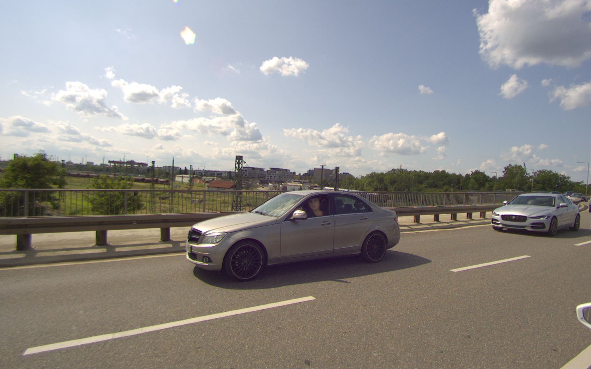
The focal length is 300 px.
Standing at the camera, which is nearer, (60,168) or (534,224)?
(534,224)

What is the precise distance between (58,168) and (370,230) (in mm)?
38727

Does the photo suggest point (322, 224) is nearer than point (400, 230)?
Yes

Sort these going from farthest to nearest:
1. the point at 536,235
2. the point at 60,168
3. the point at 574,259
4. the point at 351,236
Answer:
the point at 60,168, the point at 536,235, the point at 574,259, the point at 351,236

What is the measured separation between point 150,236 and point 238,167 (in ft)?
46.9

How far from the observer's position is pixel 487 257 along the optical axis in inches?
259

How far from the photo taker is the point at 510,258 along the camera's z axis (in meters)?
6.41

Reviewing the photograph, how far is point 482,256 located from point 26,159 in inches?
1561

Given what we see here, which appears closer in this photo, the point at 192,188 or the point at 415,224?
the point at 192,188

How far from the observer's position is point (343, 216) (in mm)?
5811

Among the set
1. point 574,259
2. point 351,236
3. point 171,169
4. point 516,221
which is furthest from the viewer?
point 171,169

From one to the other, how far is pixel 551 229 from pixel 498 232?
6.49ft

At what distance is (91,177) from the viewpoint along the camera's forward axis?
69.6 ft

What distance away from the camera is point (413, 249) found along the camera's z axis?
23.8ft

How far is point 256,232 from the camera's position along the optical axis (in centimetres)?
489

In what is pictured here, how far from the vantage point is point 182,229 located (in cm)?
844

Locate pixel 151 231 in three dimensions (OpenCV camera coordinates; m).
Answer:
(-3.96, 1.16, 8.22)

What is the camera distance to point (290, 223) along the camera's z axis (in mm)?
5273

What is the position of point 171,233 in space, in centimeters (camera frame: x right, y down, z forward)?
(-327, 118, 789)

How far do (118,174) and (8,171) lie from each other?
1784 centimetres

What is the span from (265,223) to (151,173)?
64.1m

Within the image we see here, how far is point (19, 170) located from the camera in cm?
3043

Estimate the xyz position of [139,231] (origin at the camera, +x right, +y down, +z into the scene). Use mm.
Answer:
(-4219, 1155, 8092)
